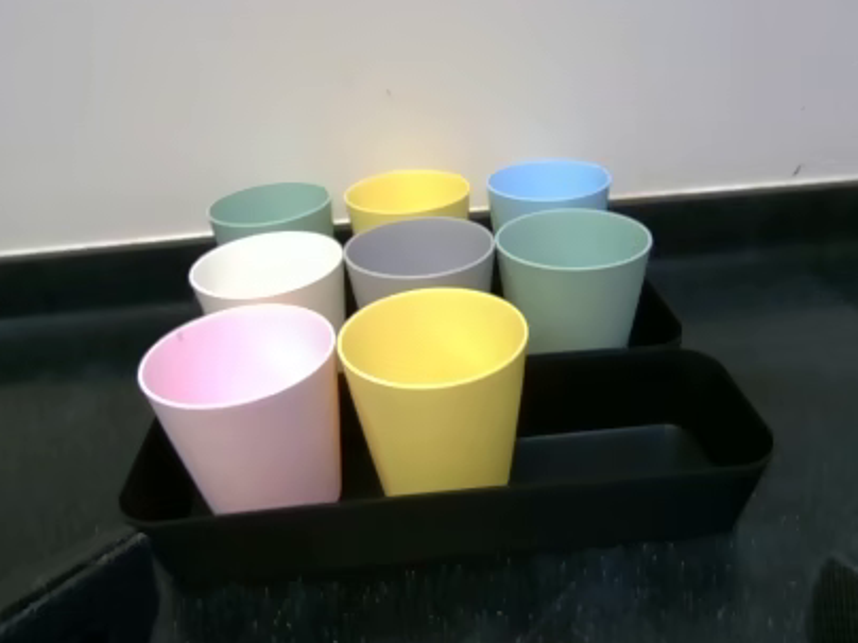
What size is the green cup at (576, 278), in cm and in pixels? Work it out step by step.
Physical size ~ 7.5 cm
Opposite edges: (503, 284), (645, 274)
Size in the image = sqrt((645 - 503)**2 + (284 - 274)**2) = 142 px
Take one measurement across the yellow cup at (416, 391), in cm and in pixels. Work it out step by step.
Physical size ~ 6.7 cm
Opposite edges: (353, 398), (520, 381)
Size in the image = sqrt((520 - 353)**2 + (398 - 381)**2) = 168 px
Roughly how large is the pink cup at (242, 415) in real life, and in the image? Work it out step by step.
Physical size ~ 9.3 cm
Opposite edges: (231, 309), (253, 508)
Size in the image = sqrt((253 - 231)**2 + (508 - 309)**2) = 200 px
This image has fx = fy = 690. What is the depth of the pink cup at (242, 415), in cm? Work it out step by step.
Distance = focal length * physical size / size in the image = 690 * 9.3 / 200 = 32.1 cm
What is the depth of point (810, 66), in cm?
49.0
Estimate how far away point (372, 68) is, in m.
0.478
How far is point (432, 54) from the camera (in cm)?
47.5
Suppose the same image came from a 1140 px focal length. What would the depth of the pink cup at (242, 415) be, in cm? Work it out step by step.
Distance = focal length * physical size / size in the image = 1140 * 9.3 / 200 = 53.0 cm
